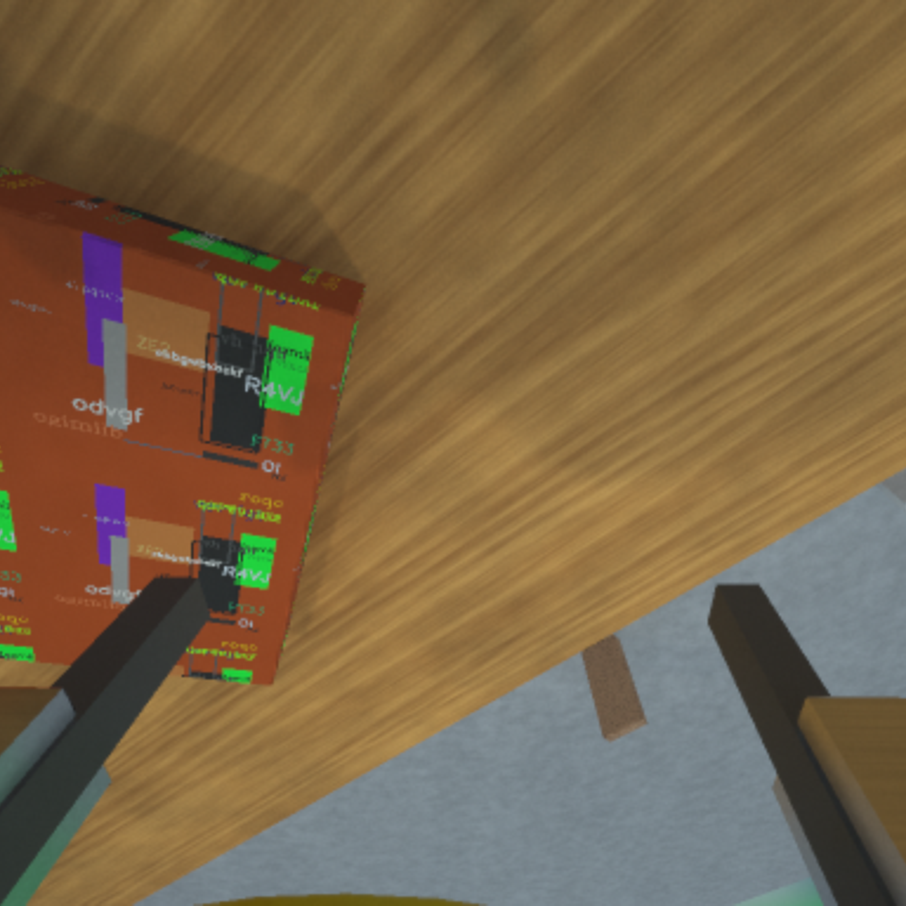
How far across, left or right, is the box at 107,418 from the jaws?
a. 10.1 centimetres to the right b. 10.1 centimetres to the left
b
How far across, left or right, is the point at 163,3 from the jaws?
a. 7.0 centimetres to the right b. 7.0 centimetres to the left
b
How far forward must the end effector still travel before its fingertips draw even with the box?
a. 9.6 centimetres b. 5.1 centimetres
b
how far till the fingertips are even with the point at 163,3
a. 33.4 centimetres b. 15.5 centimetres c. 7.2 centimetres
c
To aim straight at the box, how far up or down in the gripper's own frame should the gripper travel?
1.9 centimetres up
